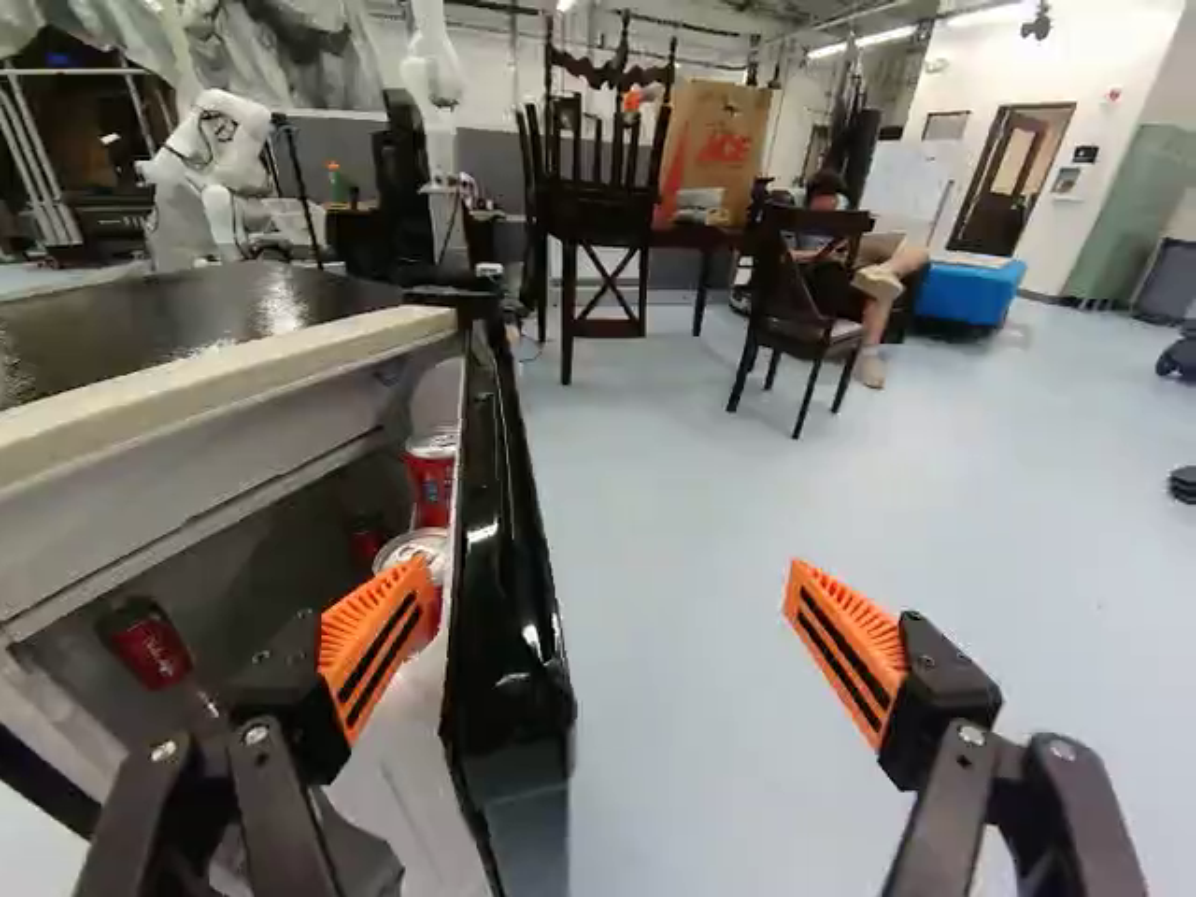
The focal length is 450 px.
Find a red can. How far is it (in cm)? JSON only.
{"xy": [139, 634], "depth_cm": 46.4}
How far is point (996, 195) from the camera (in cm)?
520.4
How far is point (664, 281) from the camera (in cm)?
389.3
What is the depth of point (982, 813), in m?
0.086
